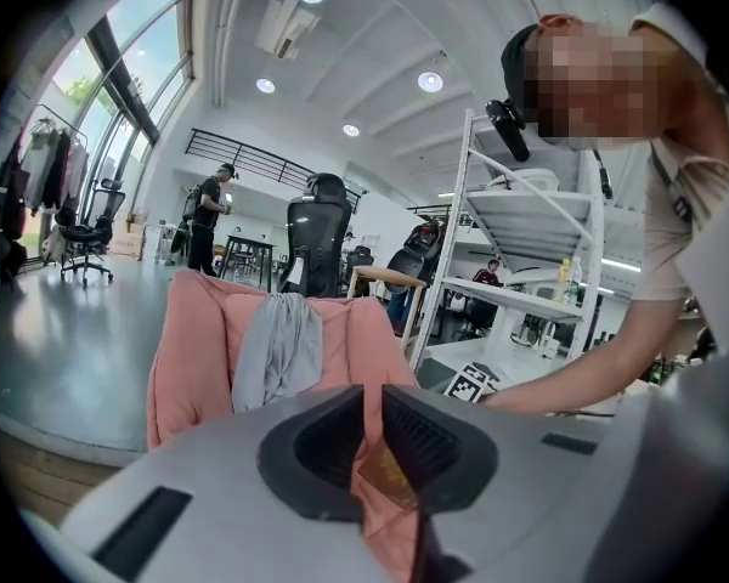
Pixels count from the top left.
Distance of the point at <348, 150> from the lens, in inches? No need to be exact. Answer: approx. 232in
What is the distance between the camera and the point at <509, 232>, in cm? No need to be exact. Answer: approx. 94cm
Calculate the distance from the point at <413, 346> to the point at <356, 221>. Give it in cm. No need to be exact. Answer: approx. 631cm
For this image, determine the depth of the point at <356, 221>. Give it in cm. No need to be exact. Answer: approx. 649cm
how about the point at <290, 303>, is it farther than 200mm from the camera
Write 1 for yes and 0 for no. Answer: 1
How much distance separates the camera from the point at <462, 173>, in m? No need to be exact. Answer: approx. 0.72m
